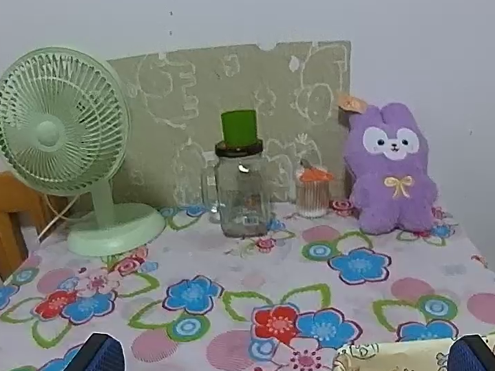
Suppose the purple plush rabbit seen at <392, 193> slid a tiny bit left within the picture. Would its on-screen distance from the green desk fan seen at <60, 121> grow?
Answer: No
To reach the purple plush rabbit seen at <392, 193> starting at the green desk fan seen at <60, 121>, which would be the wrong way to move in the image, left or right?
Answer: Left
